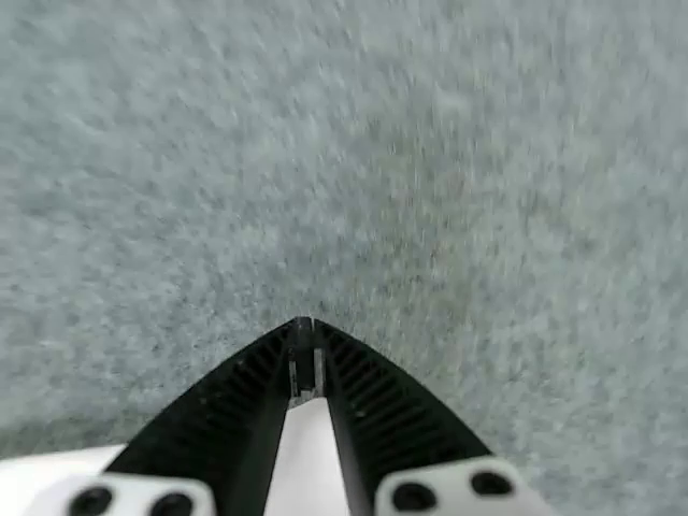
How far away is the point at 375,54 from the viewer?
197mm

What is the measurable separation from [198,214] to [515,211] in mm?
129

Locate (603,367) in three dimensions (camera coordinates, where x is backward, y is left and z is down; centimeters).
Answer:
(-20.5, -11.4, 4.8)

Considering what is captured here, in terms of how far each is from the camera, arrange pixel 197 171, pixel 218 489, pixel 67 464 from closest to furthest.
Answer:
pixel 218 489 < pixel 67 464 < pixel 197 171

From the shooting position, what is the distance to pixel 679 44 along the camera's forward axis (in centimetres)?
25.2

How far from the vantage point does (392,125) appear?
0.195 m

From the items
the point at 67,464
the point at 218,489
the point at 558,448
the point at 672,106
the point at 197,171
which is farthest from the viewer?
the point at 672,106

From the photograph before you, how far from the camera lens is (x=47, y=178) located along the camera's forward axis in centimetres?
15.3

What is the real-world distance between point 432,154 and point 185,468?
154mm

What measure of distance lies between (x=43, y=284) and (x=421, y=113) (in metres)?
0.150

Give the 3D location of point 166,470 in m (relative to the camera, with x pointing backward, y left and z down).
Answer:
(-0.079, 0.027, 0.035)

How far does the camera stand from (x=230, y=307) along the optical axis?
0.537 ft

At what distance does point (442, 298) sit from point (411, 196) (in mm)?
42

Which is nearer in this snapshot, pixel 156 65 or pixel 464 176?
pixel 156 65

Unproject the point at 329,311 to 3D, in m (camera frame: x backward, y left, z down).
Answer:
(-0.174, 0.000, 0.021)

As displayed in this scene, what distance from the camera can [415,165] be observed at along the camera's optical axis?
0.195 meters

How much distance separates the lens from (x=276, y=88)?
182 millimetres

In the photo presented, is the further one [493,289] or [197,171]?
[493,289]

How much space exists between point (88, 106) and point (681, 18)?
0.957 feet

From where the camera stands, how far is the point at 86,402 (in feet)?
0.484

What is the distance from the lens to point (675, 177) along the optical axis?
0.769 feet

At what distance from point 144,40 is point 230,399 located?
132mm

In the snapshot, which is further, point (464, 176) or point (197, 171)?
point (464, 176)
